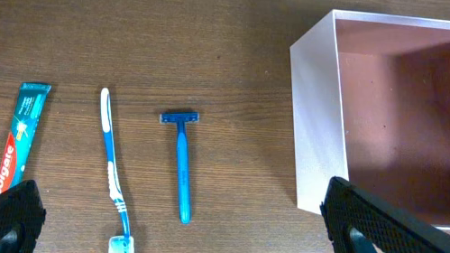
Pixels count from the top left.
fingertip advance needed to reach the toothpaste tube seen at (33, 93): 0.208 metres
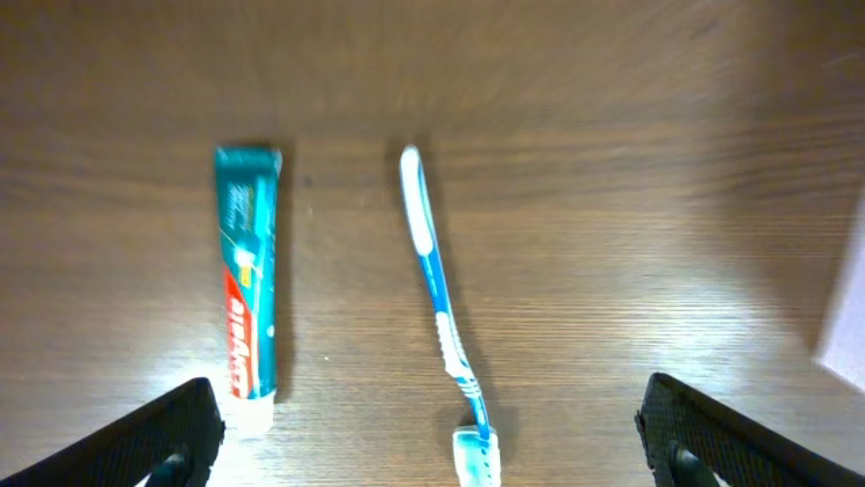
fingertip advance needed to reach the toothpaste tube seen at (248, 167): 0.125 metres
